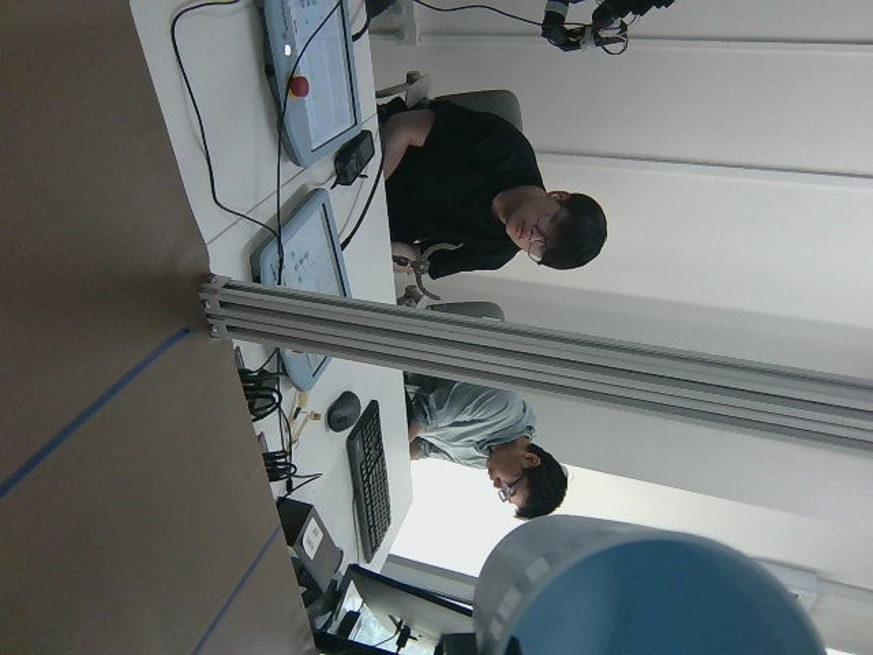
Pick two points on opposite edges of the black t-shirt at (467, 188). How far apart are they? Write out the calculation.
Actual size ≈ 39.1 cm
Edge pixels: (437, 242), (506, 121)
Size in the image = sqrt((506 - 437)^2 + (242 - 121)^2) = 139 px
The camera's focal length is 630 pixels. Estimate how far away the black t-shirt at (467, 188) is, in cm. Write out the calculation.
Depth = focal length * actual size / size in the image = 630 * 39.1 / 139 = 177.2 cm
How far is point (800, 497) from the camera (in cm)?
224.9
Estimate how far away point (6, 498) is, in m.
0.493
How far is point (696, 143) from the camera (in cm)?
226.5
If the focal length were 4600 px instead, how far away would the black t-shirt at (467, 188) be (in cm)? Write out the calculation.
Depth = focal length * actual size / size in the image = 4600 * 39.1 / 139 = 1294.0 cm
